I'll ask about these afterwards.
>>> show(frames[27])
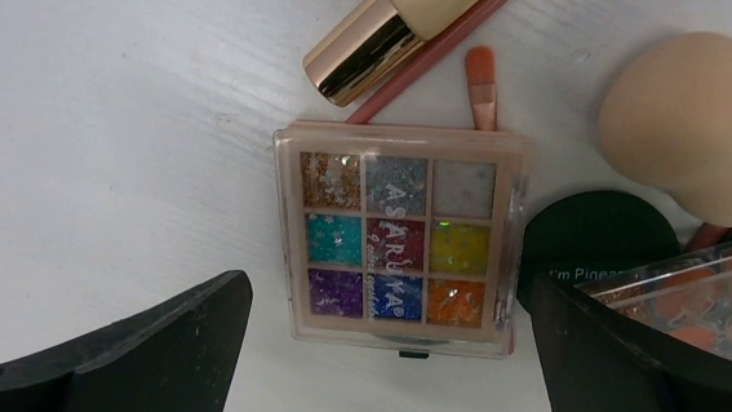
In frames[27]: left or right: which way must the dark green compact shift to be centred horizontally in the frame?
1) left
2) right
1)
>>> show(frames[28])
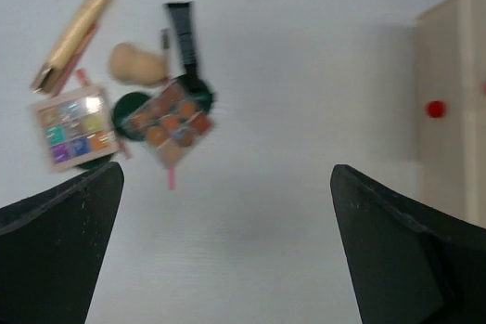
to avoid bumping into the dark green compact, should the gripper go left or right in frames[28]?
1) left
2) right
2)
